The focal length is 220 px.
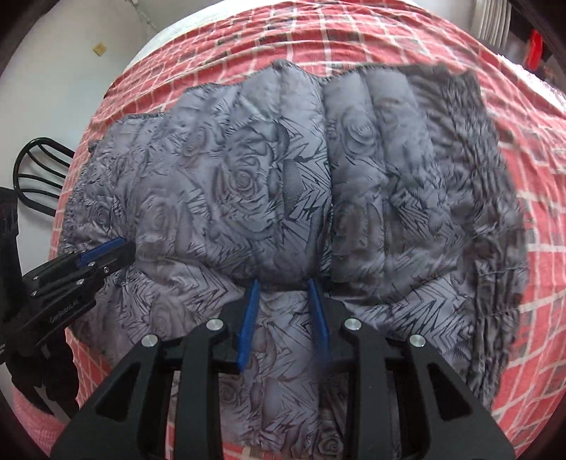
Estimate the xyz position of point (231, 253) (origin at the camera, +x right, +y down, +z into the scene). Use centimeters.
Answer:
(-2.9, 1.2, 12.0)

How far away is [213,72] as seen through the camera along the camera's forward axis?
0.767 ft

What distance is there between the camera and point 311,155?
0.117 m

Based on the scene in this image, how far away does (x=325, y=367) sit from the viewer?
2.51 inches

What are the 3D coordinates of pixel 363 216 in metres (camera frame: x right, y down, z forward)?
(0.041, -0.008, 0.107)

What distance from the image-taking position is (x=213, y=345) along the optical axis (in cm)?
6.8

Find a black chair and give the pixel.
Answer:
(35,170)

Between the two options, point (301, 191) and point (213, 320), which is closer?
point (213, 320)

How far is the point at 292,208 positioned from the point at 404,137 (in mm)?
88

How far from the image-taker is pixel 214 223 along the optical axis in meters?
0.121

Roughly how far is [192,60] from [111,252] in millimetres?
358

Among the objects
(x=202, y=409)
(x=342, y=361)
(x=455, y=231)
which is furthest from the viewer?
(x=455, y=231)

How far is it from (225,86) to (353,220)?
152mm

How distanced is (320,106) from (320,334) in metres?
0.137

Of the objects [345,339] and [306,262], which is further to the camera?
[306,262]

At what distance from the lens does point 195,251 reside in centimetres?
12.2

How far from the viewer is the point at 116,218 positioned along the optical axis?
0.565 ft

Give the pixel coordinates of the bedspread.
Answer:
(460, 42)

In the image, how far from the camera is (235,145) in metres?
0.125
